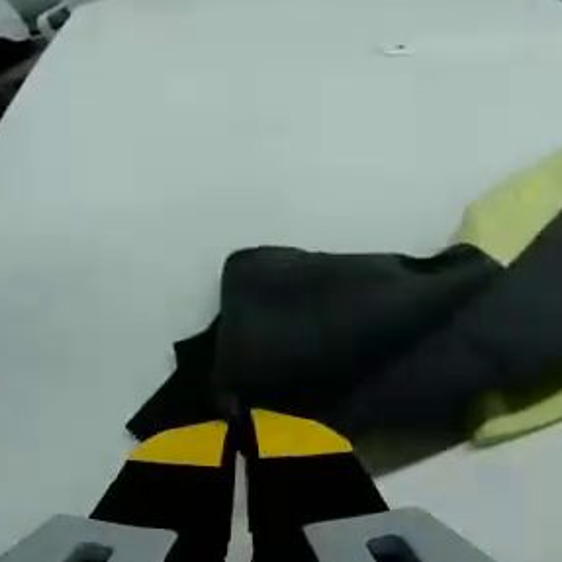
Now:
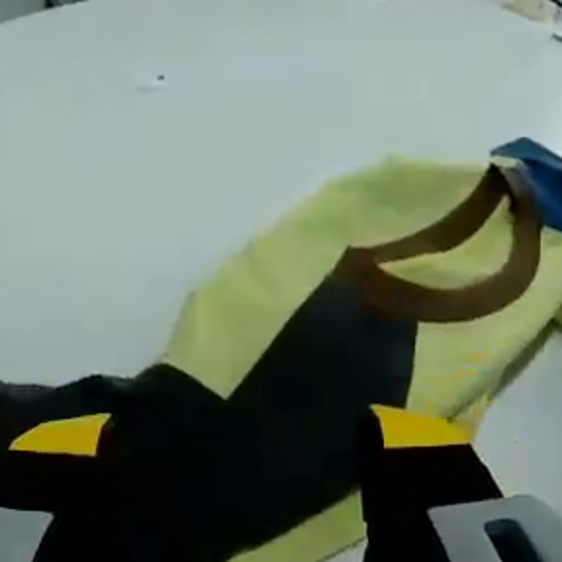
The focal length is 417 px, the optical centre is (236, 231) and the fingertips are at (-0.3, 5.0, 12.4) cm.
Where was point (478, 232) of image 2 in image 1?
out of view
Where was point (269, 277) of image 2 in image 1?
[524, 200]
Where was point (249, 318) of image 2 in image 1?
[515, 223]
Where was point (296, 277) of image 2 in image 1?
[542, 206]
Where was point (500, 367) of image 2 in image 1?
out of view
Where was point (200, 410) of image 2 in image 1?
[486, 281]
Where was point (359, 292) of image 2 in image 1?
out of view
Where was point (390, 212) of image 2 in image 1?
out of view
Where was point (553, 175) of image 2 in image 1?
out of view
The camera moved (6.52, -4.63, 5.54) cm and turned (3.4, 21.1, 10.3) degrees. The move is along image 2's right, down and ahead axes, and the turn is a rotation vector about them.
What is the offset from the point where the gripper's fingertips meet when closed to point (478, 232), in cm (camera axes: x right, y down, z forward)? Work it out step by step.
In image 1: out of view, so can't triangulate
Depth by eye ≈ 20.6 cm
Right of the camera ≈ 13.6 cm
Down from the camera ≈ 0.0 cm
Offset = (right, down, depth) − fingertips = (13.6, 0.0, 20.6) − (-0.3, 5.0, 12.4) = (13.9, -5.0, 8.2) cm
Is that point where the fingertips would close? no
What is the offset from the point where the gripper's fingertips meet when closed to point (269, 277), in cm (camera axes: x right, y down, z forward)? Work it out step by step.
In image 1: (524, 200)
Lens distortion: too large to triangulate
Depth by eye ≈ 19.3 cm
Right of the camera = (x − centre x) × depth / focal length = (269 − 236) × 19.3 / 417 = 1.5 cm
Down from the camera = (y − centre y) × depth / focal length = (277 − 231) × 19.3 / 417 = 2.1 cm
Offset = (right, down, depth) − fingertips = (1.5, 2.1, 19.3) − (-0.3, 5.0, 12.4) = (1.8, -2.9, 6.9) cm
Is that point where the fingertips would close? no
